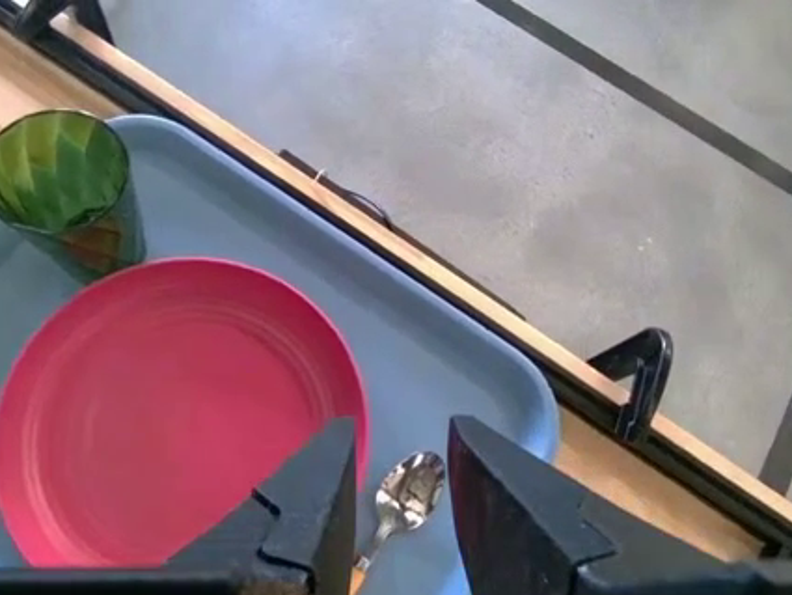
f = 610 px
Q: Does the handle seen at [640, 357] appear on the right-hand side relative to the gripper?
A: Yes
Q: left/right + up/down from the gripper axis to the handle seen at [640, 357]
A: 8.8 in to the right / 5.1 in down
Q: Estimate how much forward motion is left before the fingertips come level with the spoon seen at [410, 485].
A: 10.7 in
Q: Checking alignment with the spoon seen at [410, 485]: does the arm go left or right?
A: Right
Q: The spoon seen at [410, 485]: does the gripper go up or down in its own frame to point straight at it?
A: Down
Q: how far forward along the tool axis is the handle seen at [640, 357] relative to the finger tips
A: 13.9 in
